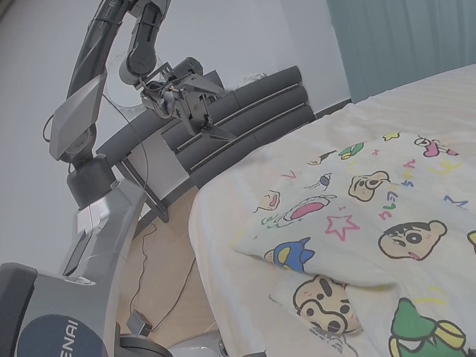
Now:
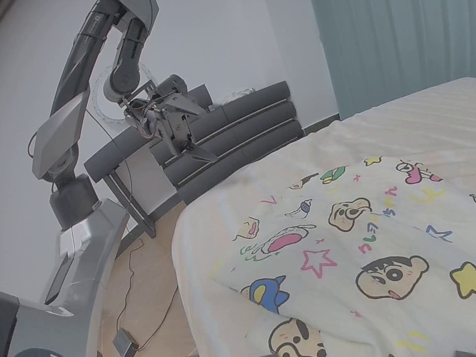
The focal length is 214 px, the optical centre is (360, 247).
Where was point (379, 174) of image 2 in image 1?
[397, 149]
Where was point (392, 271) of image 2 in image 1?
[411, 234]
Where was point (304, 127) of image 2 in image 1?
[315, 112]
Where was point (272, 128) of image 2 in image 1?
[284, 113]
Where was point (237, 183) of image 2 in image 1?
[254, 162]
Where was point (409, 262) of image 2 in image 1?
[428, 227]
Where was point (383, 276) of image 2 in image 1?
[403, 239]
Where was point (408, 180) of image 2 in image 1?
[426, 154]
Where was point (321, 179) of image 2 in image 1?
[339, 155]
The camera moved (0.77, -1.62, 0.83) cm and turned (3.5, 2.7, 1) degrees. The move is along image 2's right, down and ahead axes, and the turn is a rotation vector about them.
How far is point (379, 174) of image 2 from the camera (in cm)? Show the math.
Match in image 1: (397, 149)
Lens distortion: too large to triangulate
Depth by eye ~ 19.6 cm
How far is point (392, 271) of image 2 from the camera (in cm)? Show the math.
Match in image 1: (411, 234)
Lens distortion: small
Corrected for the turn = (411, 234) rotated by (-3.5, -2.7, -1) degrees = (400, 246)
Disparity in y = 246 - 271 = -25 px
Pixels from centre = 246 - 247 = -1 px
Depth = (focal length * move down - pixels from centre * move ahead) / disparity = (214 * (-1.62) - (-1) * 0.83) / (-25) = (-346.68 - (-0.83)) / (-25) = -345.85 / (-25) = 13.8 cm
